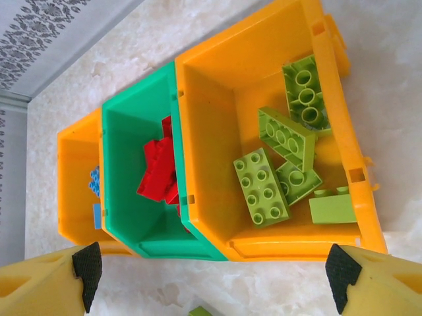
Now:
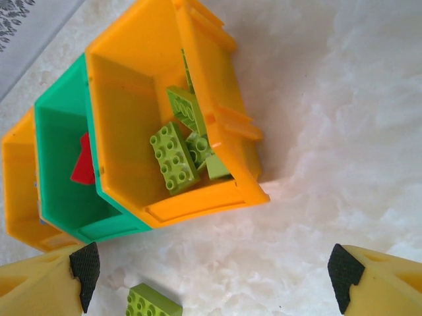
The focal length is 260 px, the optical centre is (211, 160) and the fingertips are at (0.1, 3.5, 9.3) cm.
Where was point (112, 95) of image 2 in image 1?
[201, 113]
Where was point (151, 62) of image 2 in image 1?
[240, 76]
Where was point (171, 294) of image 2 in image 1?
out of view
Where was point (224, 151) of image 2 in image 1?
[369, 213]
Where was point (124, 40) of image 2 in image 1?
[224, 54]
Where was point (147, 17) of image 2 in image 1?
[260, 32]
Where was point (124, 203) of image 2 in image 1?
[209, 236]
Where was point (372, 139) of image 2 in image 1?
out of view
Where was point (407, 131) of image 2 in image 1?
out of view
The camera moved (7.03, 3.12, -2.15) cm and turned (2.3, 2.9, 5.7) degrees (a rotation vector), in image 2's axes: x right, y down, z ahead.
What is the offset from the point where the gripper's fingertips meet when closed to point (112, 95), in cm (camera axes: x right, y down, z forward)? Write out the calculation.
Same point in image 1: (201, 113)
Lens distortion: small
With the camera's turn undone = (201, 113) rotated by (-2.3, -2.9, -5.7) degrees = (184, 125)
Parallax in x = 184 - 112 = 72 px
Pixels from centre = 184 - 211 = -27 px
Depth = (focal length × move right - pixels from centre × move ahead) / parallax = (260 × 7.03 - (-27) × (-2.15)) / 72 = (1827.8 - 58.05) / 72 = 1769.75 / 72 = 24.6 cm
Right of the camera = (x - centre x) × depth / focal length = (112 - 211) × 24.6 / 260 = -9.4 cm
Down from the camera = (y - centre y) × depth / focal length = (95 - 160) × 24.6 / 260 = -6.2 cm
From the fingertips = (right, down, depth) - fingertips = (-9.4, -6.2, 24.6) - (0.1, 3.5, 9.3) = (-9.5, -9.7, 15.3) cm
If I closed now, would that point be between the fingertips? no
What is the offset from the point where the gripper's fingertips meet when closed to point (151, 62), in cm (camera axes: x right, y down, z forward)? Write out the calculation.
Same point in image 1: (240, 76)
Lens distortion: small
With the camera's turn undone = (240, 76) rotated by (-2.3, -2.9, -5.7) degrees = (219, 86)
Parallax in x = 219 - 151 = 68 px
Pixels from centre = 219 - 211 = 8 px
Depth = (focal length × move right - pixels from centre × move ahead) / parallax = (260 × 7.03 - 8 × (-2.15)) / 68 = (1827.8 - (-17.2)) / 68 = 1845 / 68 = 27.1 cm
Right of the camera = (x - centre x) × depth / focal length = (151 - 211) × 27.1 / 260 = -6.3 cm
Down from the camera = (y - centre y) × depth / focal length = (62 - 160) × 27.1 / 260 = -10.2 cm
From the fingertips = (right, down, depth) - fingertips = (-6.3, -10.2, 27.1) - (0.1, 3.5, 9.3) = (-6.4, -13.7, 17.8) cm
If I closed now, would that point be between the fingertips? no
